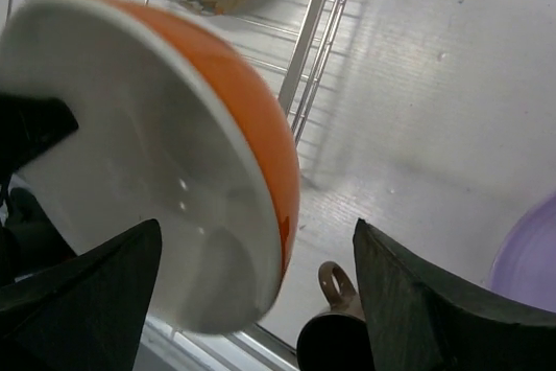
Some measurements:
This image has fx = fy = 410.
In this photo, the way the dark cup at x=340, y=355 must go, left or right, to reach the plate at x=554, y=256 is right.
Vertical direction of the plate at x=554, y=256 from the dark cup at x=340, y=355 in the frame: up
